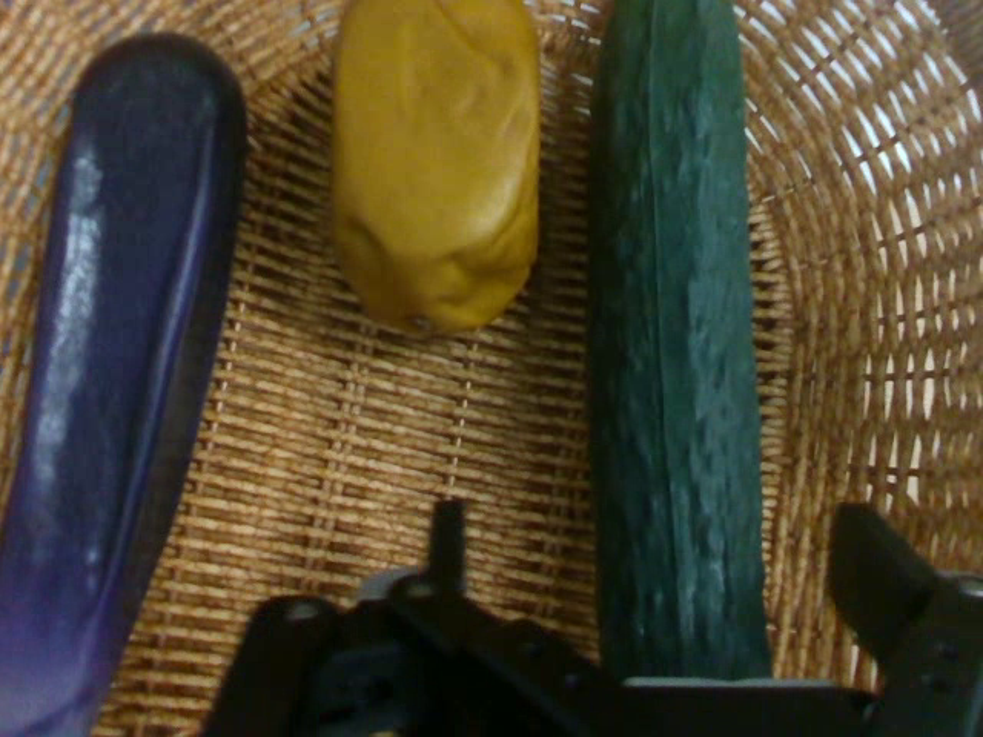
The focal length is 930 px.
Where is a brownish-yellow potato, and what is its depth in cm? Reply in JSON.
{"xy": [440, 152], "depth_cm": 19.8}
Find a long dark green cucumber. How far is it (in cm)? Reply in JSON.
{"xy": [675, 340], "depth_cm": 20.0}
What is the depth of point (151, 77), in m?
0.214
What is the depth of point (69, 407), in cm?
20.1
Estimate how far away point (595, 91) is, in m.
0.241
